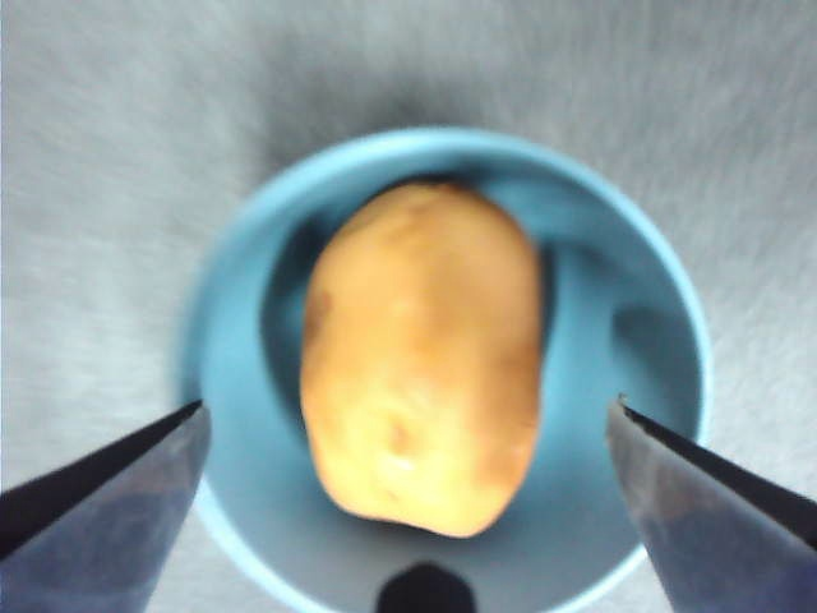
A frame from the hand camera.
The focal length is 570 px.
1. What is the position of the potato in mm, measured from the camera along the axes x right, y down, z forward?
[1, 11, 138]
